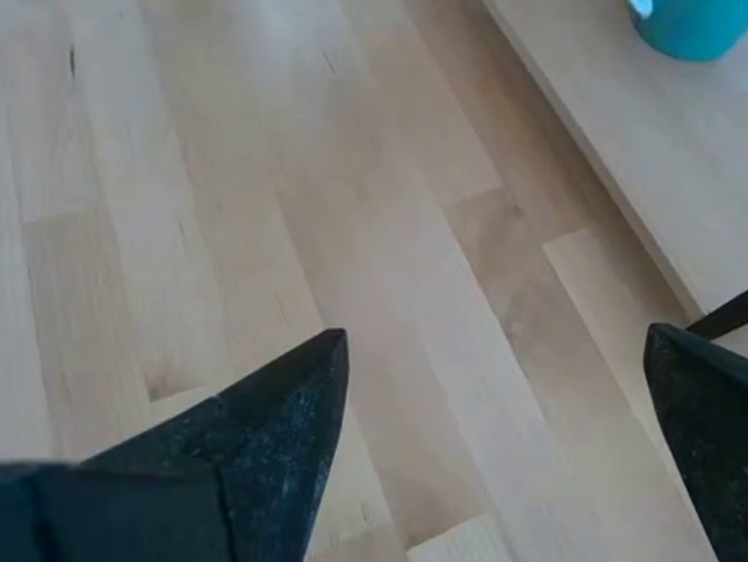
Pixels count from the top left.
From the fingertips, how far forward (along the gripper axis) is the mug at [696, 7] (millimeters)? about 263 millimeters
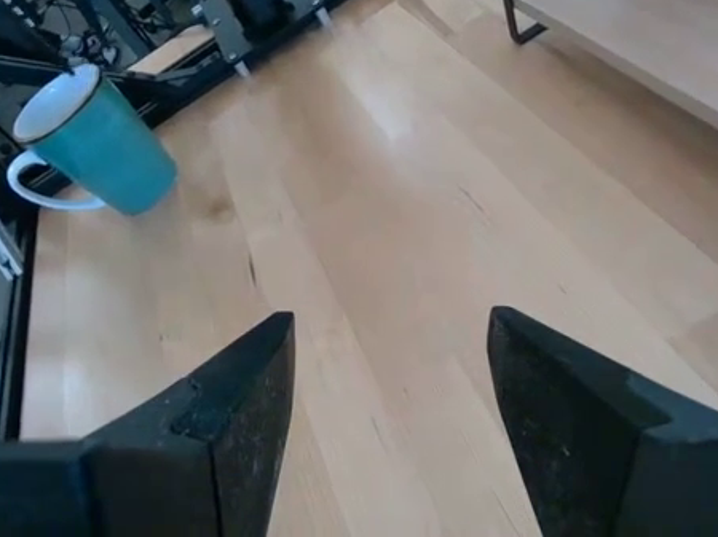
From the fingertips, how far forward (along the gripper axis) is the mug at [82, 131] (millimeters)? about 348 millimeters
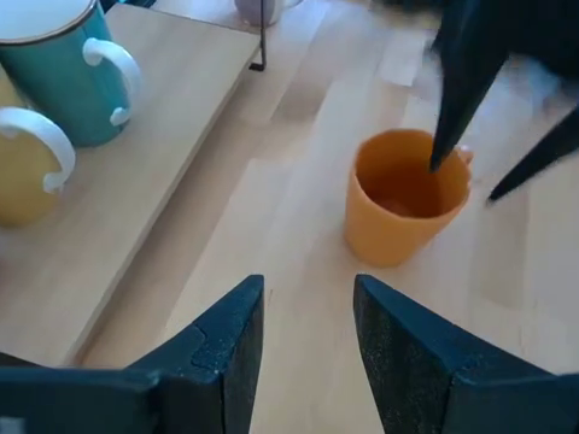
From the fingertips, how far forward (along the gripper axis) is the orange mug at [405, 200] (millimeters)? about 254 millimeters
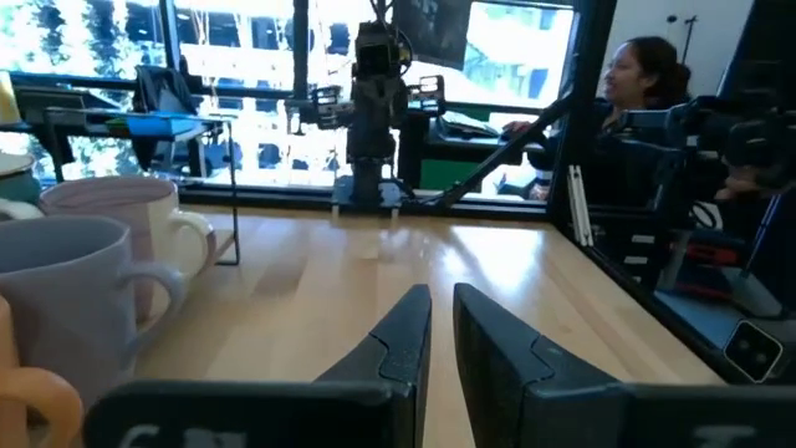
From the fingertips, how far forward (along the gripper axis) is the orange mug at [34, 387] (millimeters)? about 32 millimeters
